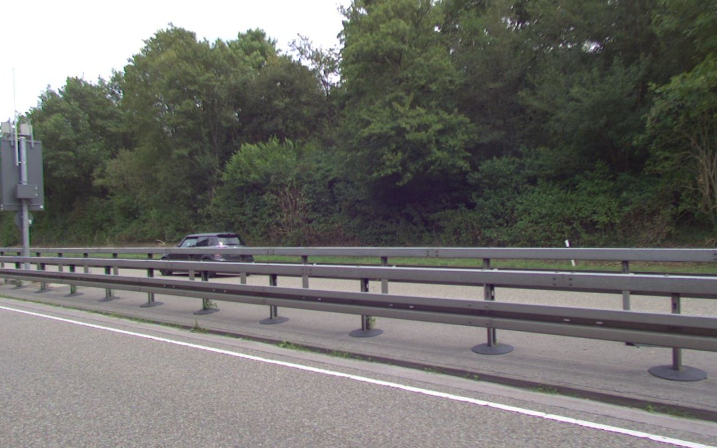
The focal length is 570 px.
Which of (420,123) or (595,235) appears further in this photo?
(420,123)

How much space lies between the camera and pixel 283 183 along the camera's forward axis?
112ft

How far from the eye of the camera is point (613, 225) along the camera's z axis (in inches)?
928

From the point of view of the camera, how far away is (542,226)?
23.6 m

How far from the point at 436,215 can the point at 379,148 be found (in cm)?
415

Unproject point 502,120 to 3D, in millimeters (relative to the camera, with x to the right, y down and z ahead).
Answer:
(7068, -4921, 28247)

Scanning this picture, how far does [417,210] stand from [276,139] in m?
21.8

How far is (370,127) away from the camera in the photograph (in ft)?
83.6

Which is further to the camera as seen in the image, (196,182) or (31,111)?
(31,111)

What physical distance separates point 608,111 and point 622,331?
60.1 feet

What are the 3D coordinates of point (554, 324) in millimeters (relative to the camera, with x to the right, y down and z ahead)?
(2087, 1044, 6110)

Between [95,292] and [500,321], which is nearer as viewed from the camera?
[500,321]

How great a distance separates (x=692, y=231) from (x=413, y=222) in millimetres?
12139

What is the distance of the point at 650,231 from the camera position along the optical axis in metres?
22.3

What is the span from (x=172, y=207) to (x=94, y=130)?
60.1 feet

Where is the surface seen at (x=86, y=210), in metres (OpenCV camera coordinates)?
(-26.19, -1.27, 53.85)

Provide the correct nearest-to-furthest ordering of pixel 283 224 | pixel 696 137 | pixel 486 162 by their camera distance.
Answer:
pixel 696 137 → pixel 486 162 → pixel 283 224

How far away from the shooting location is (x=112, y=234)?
167ft

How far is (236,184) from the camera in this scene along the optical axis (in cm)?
3648

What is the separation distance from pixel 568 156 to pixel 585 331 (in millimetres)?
18645

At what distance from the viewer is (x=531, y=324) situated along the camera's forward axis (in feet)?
20.4

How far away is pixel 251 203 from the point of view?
120 ft

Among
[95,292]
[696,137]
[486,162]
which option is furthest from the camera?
[486,162]
